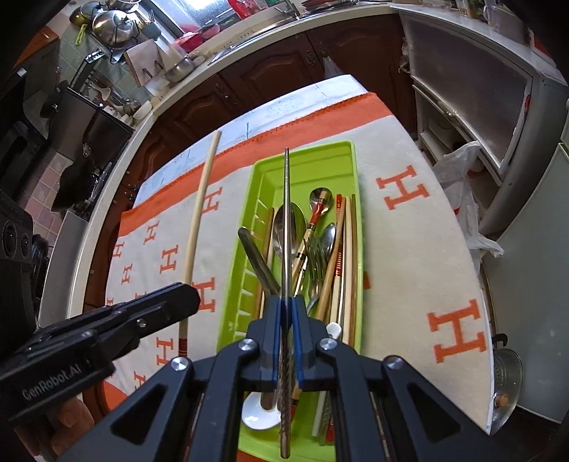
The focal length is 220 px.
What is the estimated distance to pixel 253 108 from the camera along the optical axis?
782 mm

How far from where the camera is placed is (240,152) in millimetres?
349

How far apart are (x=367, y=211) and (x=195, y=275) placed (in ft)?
0.76

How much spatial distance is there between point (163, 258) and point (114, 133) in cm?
81.5

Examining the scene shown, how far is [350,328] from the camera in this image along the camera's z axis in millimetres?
166

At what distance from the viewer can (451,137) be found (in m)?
0.58

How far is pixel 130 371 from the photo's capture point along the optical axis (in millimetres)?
270

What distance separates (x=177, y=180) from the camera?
1.385 feet

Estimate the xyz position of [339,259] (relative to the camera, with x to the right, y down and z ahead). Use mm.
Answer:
(49, 13, 193)

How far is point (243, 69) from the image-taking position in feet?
2.03

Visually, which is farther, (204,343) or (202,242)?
(202,242)

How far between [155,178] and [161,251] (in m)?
0.31

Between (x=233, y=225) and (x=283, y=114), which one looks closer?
(x=233, y=225)

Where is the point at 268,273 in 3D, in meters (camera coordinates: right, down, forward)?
(-0.016, 0.028, 0.204)

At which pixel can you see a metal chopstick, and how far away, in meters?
(285, 227), 0.145 meters

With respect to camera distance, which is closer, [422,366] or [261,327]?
[261,327]

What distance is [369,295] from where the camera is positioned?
0.17m

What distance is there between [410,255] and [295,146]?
22.1cm
